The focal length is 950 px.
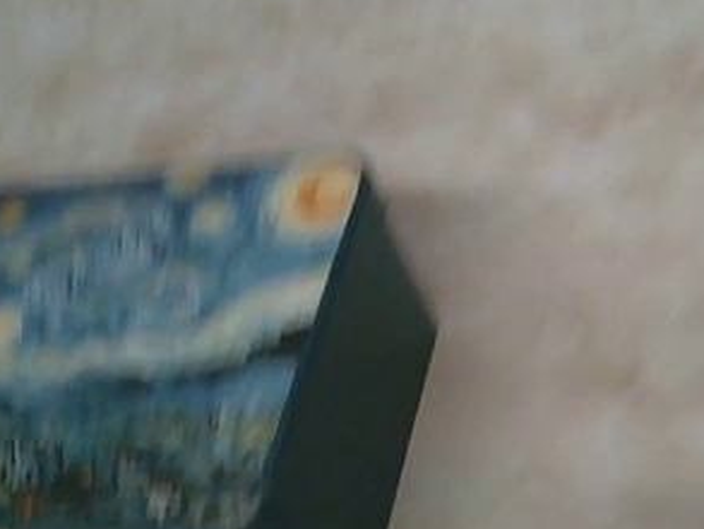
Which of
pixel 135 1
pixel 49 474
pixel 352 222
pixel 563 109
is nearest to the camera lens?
pixel 49 474

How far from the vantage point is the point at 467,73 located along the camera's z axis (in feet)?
1.42

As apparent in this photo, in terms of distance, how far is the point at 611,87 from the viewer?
390 mm

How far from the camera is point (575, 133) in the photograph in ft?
1.25

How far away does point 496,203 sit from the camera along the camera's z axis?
0.37m

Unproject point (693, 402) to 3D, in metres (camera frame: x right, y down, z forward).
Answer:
(0.105, 0.042, 0.280)

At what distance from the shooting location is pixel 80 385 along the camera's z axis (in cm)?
27.1

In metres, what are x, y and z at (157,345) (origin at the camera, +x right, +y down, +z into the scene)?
(-0.054, 0.023, 0.270)

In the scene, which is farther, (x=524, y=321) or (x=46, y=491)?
(x=524, y=321)

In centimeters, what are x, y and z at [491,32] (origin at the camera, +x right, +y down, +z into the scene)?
(6.5, -10.6, 44.5)

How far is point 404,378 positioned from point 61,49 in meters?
0.37

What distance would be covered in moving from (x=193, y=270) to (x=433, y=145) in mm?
154

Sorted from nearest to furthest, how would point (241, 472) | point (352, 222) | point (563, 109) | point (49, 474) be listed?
point (241, 472) → point (49, 474) → point (352, 222) → point (563, 109)

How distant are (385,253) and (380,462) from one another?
64 millimetres

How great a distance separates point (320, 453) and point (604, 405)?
0.10 m

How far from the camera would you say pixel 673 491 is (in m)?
0.26

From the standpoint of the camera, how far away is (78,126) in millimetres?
521

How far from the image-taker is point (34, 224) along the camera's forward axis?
0.33m

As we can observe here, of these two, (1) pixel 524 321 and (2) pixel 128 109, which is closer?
(1) pixel 524 321

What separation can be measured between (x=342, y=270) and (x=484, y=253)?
0.10 metres

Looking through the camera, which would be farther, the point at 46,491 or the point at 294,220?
the point at 294,220

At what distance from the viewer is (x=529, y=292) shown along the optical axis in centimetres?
33.3

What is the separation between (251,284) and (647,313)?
0.433 feet
